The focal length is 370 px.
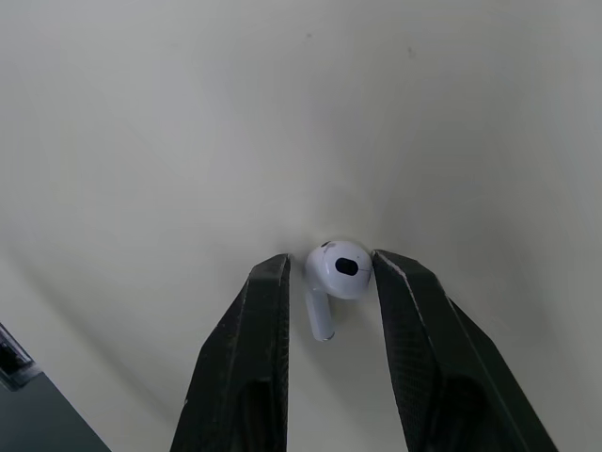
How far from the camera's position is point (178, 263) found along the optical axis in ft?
0.361

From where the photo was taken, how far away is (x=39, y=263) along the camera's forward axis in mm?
121

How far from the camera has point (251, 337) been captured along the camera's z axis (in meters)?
0.065

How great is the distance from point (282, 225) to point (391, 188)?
0.031 metres

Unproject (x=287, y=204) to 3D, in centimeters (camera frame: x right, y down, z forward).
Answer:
(-0.4, -0.6, 10.0)

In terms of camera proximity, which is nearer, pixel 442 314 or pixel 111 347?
pixel 442 314

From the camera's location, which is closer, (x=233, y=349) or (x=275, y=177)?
(x=233, y=349)

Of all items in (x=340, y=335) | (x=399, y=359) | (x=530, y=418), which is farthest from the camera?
(x=340, y=335)

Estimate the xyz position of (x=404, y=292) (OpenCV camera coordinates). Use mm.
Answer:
(20, 13, 74)

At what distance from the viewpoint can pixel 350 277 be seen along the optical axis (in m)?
0.090

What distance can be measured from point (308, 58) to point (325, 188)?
0.032 m

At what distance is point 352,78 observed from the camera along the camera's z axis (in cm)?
8.6

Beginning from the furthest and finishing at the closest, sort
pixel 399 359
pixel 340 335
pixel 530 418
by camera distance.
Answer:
pixel 340 335, pixel 399 359, pixel 530 418

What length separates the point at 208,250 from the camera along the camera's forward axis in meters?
0.108

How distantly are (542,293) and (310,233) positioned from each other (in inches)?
2.46

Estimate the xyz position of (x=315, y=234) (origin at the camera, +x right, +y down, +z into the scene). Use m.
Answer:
(0.003, 0.002, 0.102)

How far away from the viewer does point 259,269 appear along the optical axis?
0.268 ft

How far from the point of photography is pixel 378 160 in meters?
0.092

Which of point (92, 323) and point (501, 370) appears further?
point (92, 323)

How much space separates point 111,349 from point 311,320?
7.4cm

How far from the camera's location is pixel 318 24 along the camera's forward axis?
83 mm
